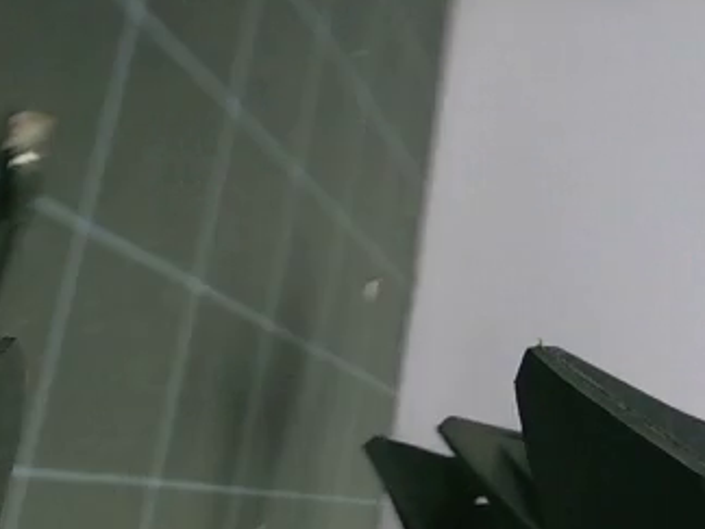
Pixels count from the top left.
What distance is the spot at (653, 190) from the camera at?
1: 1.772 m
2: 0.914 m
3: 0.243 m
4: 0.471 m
2
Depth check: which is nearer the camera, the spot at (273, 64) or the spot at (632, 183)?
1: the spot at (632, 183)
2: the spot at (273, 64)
2
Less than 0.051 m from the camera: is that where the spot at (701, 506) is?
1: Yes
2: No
2
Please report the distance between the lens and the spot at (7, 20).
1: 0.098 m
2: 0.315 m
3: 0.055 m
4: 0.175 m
2
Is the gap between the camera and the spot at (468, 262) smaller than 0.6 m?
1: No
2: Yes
1
